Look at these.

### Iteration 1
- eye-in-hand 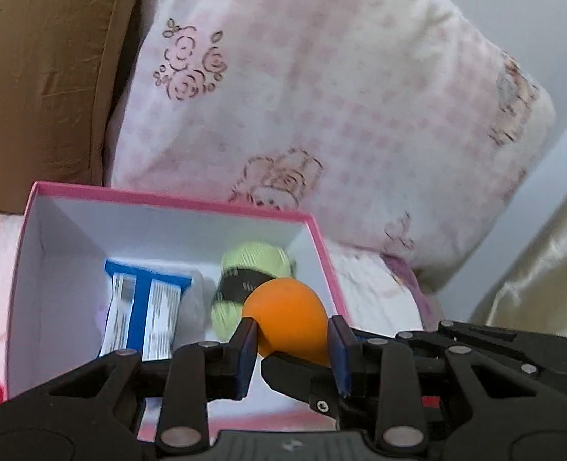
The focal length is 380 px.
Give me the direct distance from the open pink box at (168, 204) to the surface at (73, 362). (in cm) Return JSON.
{"result_cm": 18.0}

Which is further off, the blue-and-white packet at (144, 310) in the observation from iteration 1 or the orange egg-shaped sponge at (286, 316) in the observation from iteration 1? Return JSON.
{"result": "blue-and-white packet"}

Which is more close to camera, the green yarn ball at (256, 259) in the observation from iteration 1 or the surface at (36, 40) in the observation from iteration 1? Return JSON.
{"result": "surface at (36, 40) in the observation from iteration 1"}


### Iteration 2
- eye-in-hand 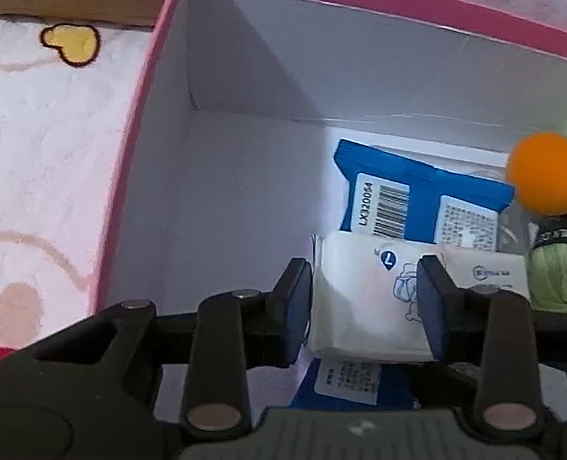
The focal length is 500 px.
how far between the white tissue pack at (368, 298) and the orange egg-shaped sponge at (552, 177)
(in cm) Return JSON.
{"result_cm": 11.2}

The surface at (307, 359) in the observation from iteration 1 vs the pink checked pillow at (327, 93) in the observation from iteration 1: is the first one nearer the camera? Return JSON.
{"result": true}

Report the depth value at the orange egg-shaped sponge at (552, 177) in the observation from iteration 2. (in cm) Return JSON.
{"result_cm": 20.2}

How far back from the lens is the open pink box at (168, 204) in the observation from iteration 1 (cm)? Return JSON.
{"result_cm": 34.4}

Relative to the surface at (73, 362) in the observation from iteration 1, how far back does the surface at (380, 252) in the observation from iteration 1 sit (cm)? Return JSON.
{"result_cm": 27.7}

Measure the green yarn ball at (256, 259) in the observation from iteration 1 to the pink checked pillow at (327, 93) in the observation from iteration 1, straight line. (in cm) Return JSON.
{"result_cm": 19.2}

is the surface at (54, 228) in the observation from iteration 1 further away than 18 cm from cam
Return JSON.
{"result": true}

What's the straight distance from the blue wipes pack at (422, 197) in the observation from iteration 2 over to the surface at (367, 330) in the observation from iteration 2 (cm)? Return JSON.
{"result_cm": 6.9}

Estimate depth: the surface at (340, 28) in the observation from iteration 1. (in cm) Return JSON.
{"result_cm": 33.6}

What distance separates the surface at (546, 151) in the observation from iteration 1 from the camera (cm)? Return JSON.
{"result_cm": 76.7}

